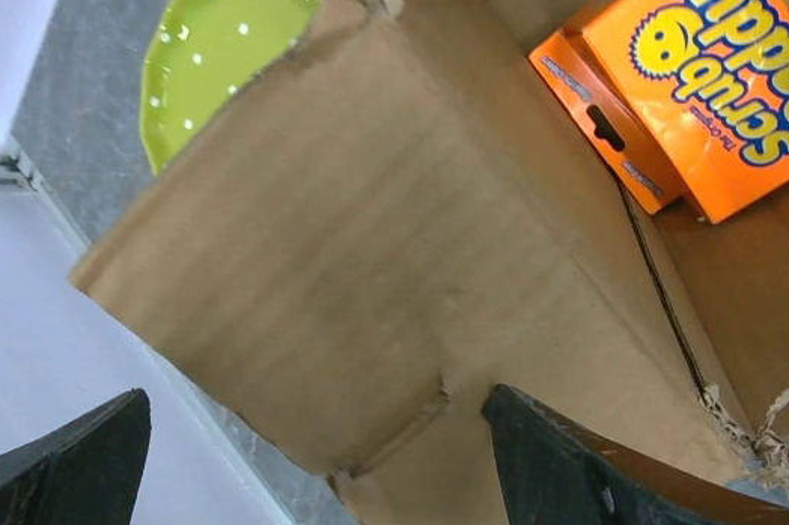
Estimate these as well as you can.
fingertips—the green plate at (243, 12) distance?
371 mm
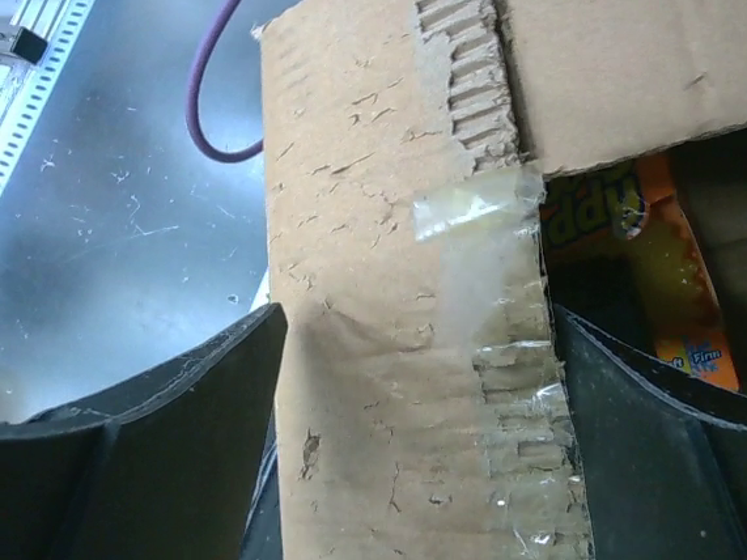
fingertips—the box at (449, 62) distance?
76 mm
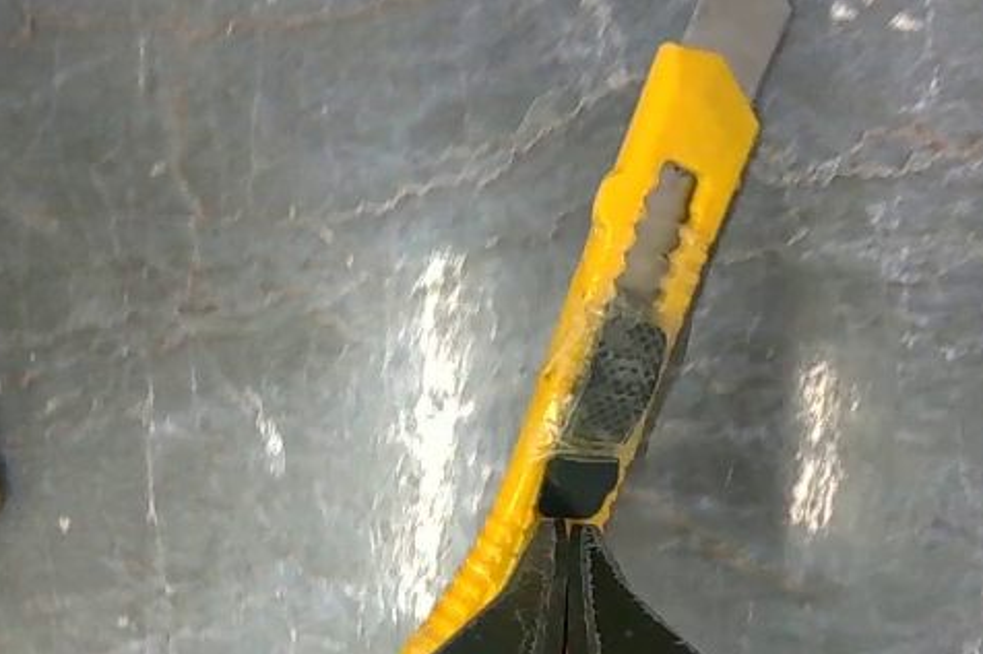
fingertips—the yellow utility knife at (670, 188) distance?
65 mm
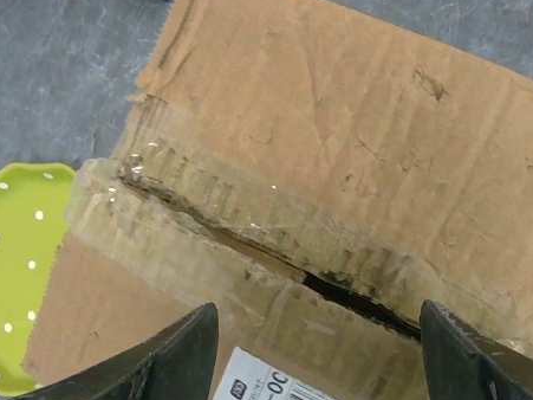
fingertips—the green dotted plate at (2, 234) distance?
378 mm
